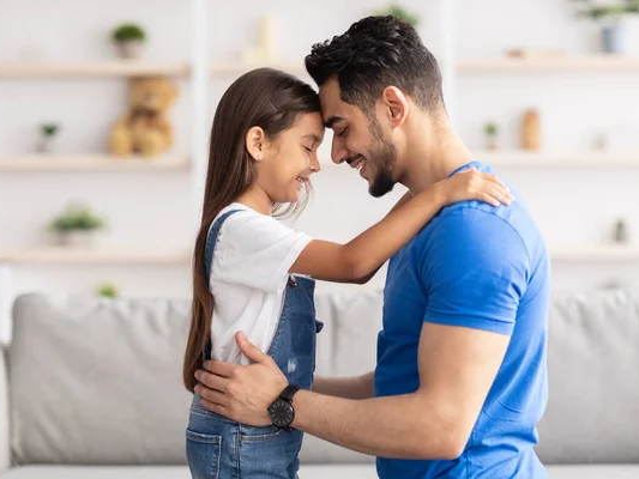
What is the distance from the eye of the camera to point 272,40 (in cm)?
539

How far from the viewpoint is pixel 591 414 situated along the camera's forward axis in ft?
7.85

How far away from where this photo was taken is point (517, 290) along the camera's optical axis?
1.42 meters

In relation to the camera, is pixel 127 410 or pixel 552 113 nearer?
pixel 127 410

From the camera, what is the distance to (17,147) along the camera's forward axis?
554 centimetres

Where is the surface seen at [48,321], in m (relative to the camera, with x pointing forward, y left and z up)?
(2.50, 0.72, -0.22)

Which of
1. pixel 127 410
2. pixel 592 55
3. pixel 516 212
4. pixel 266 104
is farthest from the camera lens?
pixel 592 55

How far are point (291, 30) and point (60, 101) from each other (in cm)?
142

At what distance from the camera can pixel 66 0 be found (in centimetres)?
551

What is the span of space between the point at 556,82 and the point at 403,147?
13.4 feet

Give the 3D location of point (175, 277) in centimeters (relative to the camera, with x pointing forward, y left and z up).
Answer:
(545, 84, -22)

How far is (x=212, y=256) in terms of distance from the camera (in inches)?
66.8

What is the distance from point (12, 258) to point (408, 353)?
4.09 meters

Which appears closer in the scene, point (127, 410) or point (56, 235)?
point (127, 410)

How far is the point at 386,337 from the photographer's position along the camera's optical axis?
1615 mm

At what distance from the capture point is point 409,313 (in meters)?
1.53

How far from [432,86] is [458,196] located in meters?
0.30

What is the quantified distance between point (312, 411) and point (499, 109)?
4.21m

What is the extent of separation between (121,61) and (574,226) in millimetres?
2781

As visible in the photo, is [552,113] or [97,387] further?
[552,113]

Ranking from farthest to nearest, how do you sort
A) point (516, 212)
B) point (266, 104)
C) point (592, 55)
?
point (592, 55) > point (266, 104) > point (516, 212)

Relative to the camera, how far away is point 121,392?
7.99ft

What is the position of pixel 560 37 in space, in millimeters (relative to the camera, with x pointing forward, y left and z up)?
(5463, -1406, 1179)
